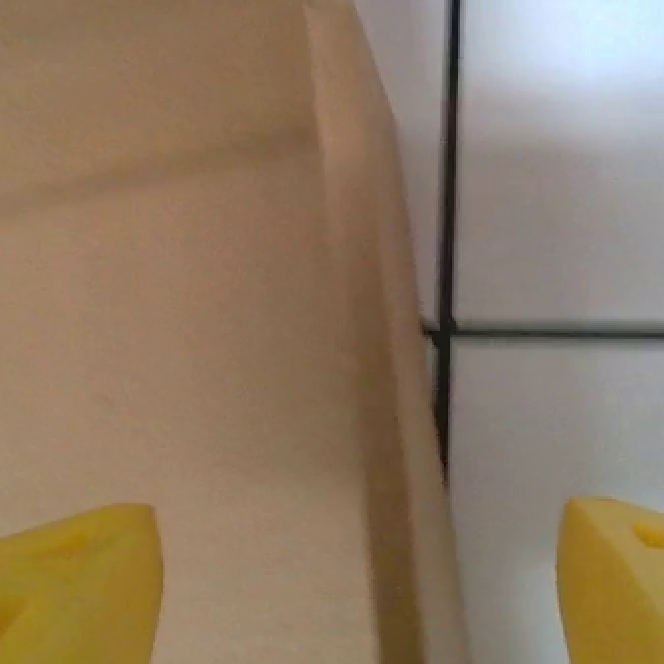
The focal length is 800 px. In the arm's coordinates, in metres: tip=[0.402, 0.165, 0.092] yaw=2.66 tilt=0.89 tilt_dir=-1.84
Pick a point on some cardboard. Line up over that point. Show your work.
Cardboard: pixel (53, 247)
Where the gripper would land: (451, 560)
Gap right in the image ≈ -0.099 m
Gap up in the image ≈ 0.079 m
Image right, in the arm's axes = (cos(yaw), sin(yaw)) = (cos(2.66), sin(2.66)) = (-0.886, 0.463)
Image up, in the arm's axes = (-sin(yaw), cos(yaw)) = (-0.463, -0.886)
Move = gap right · image right + gap up · image up = -0.099 · (-0.886, 0.463) + 0.079 · (-0.463, -0.886) = (0.051, -0.116) m
New position = tip + move = (0.402, 0.165) + (0.051, -0.116) = (0.453, 0.049) m
Length of the move = √(0.051² + (-0.116)²) = 0.127 m
Lined up to begin with (within 0.02 m)? 0.127 ≥ 0.02, so no
